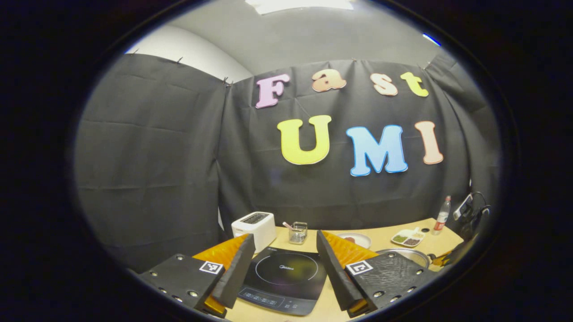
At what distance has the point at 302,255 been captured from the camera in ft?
1.556

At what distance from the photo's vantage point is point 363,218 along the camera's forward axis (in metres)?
0.760

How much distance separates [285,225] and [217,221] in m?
0.635

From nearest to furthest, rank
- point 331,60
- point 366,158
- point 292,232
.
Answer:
point 292,232 < point 366,158 < point 331,60

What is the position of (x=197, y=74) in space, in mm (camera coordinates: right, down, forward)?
(-875, -989, 931)

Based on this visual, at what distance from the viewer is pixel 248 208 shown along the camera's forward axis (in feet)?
3.362

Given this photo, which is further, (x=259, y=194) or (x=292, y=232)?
(x=259, y=194)

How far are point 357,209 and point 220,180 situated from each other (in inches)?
41.11

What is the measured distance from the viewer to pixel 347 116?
839 millimetres

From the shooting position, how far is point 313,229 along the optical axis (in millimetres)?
870

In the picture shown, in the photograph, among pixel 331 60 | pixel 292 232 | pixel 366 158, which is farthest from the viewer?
pixel 331 60

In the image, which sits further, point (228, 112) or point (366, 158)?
point (228, 112)

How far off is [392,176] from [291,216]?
2.425 feet

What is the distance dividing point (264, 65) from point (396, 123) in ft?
9.403

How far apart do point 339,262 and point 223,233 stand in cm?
118.3

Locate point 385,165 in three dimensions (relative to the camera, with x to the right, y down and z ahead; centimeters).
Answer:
(61.5, 1.1, 74.2)

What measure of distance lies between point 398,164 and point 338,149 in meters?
0.423

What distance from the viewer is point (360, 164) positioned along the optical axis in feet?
2.613

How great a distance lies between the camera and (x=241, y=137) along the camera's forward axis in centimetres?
109.2

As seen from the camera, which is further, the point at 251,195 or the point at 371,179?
the point at 251,195

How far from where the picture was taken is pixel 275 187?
0.957 m

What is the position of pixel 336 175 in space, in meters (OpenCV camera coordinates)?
(0.309, 0.079, 0.839)

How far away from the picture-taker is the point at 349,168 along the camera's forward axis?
2.676 feet
